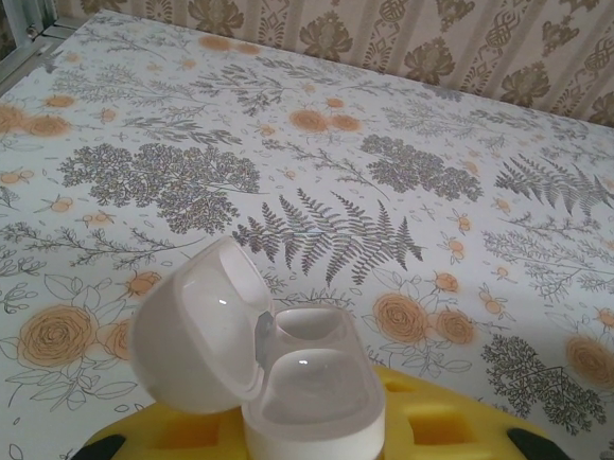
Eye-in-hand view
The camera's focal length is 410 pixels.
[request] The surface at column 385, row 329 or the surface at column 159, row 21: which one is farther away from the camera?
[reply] The surface at column 159, row 21
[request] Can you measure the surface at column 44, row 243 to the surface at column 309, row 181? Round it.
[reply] Around 21 cm
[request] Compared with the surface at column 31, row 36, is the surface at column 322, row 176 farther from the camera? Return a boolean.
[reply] False
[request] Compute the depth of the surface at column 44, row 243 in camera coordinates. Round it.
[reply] Around 27 cm
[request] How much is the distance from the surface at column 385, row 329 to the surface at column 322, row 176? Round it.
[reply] Around 16 cm
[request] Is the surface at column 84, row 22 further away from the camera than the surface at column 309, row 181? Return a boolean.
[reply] True
